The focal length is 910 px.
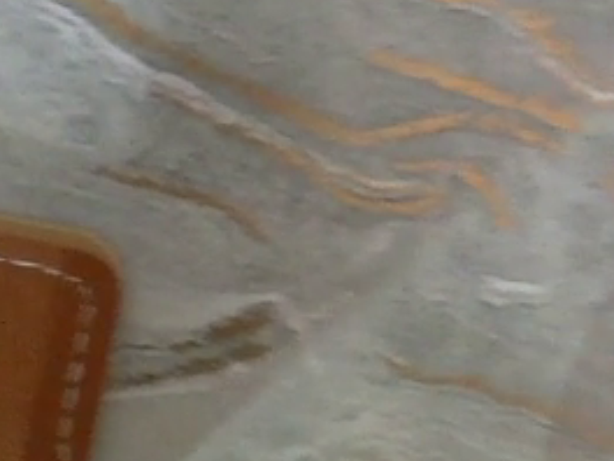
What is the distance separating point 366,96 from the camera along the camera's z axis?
9.1 cm

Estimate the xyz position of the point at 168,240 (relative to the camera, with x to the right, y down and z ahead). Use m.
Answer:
(-0.014, 0.001, 0.091)

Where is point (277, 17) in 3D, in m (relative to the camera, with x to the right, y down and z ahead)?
(-0.003, -0.021, 0.088)

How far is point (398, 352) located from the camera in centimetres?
9.6

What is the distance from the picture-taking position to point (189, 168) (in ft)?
0.294

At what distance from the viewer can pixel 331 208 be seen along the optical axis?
0.092 meters

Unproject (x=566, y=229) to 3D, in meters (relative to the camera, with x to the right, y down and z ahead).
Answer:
(0.027, 0.000, 0.096)

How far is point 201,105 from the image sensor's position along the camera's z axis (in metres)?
0.089

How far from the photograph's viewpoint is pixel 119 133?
0.088 metres

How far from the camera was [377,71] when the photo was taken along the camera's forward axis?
9.0 cm

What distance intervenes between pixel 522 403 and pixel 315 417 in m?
0.022

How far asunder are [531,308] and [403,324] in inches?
0.54

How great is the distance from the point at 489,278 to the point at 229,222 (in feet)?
0.091

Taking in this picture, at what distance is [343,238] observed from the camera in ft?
0.306

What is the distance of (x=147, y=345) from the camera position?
92mm
